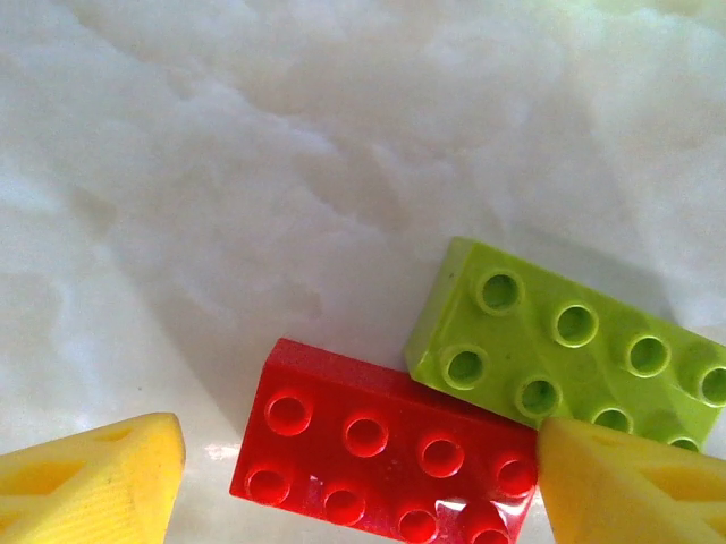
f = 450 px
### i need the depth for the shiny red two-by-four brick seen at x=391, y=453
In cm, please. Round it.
The depth of the shiny red two-by-four brick seen at x=391, y=453 is 9cm.

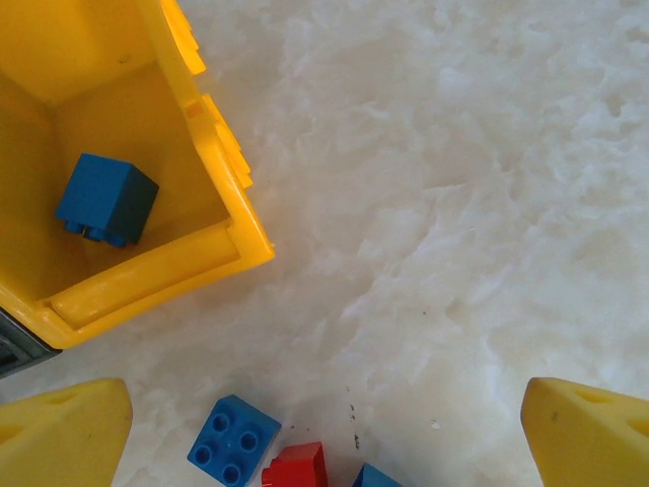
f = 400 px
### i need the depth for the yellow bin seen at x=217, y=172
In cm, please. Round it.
The depth of the yellow bin seen at x=217, y=172 is 17cm.

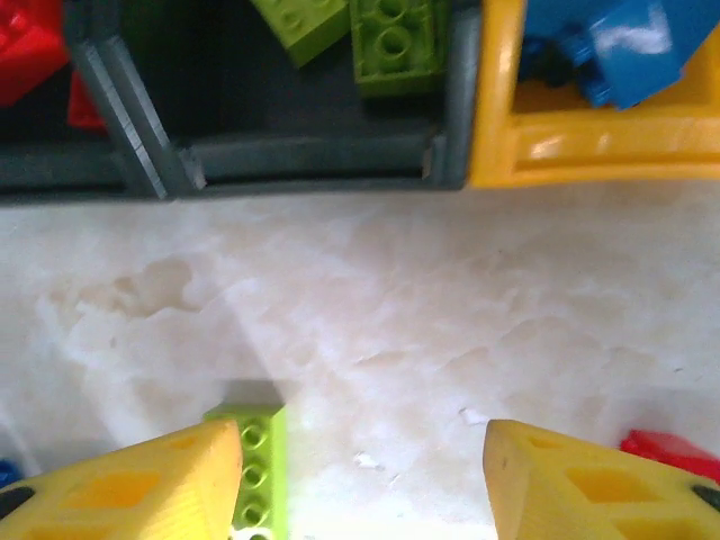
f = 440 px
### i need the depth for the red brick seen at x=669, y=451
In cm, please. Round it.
The depth of the red brick seen at x=669, y=451 is 17cm.

